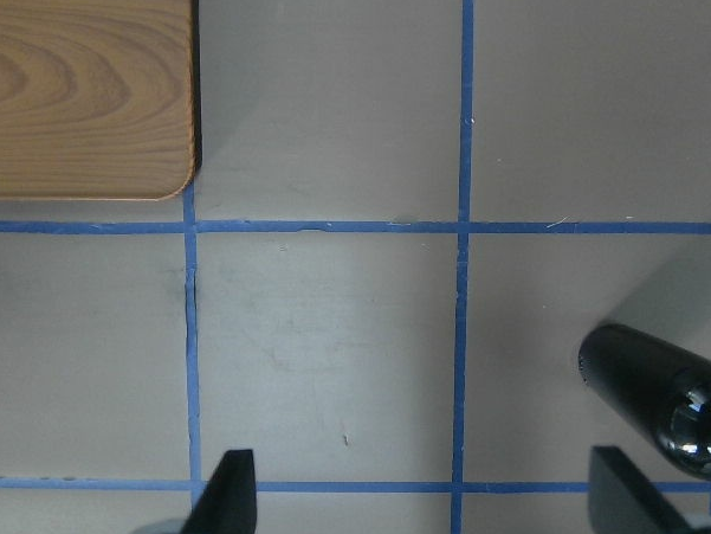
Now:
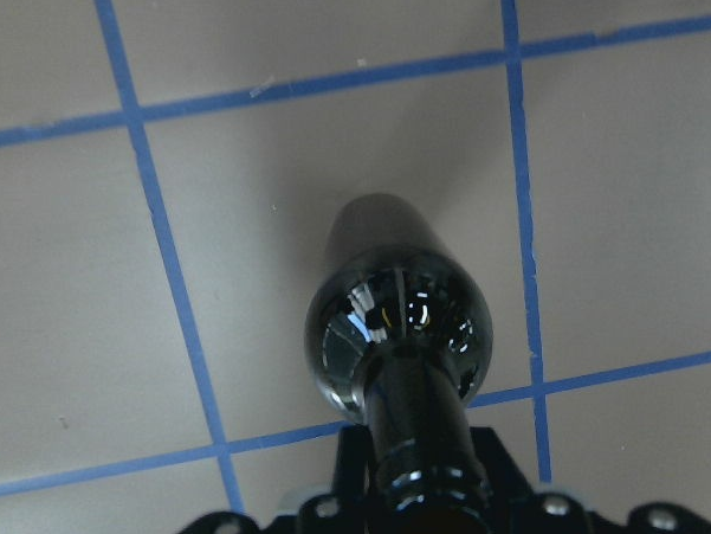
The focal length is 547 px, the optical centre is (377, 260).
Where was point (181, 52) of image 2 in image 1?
[507, 192]
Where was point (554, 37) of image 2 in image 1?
out of view
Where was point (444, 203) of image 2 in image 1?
[668, 325]
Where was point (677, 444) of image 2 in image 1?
out of view
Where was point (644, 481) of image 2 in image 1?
out of view
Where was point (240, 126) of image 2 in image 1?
[535, 246]
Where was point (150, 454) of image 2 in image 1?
[403, 480]
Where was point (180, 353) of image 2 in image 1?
[448, 403]
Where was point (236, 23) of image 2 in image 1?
[549, 179]
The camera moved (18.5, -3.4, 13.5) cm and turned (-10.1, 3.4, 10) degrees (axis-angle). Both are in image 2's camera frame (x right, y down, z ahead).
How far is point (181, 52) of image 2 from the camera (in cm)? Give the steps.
Same point in image 1: (507, 192)
Lens distortion: small
Without the rotation = (507, 192) rotated by (10.1, -3.4, -10) degrees = (455, 73)
Shift in x = 455 - 181 = 274 px
Pixels from centre = 455 - 377 = 78 px
Depth = (focal length * move right - pixels from centre * move ahead) / shift = (547 * 18.5 - 78 * 13.5) / 274 = (10119.5 - 1053) / 274 = 9066.5 / 274 = 33.1 cm
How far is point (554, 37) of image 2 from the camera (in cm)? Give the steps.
Same point in image 1: out of view, so can't triangulate
Depth by eye ≈ 34.7 cm
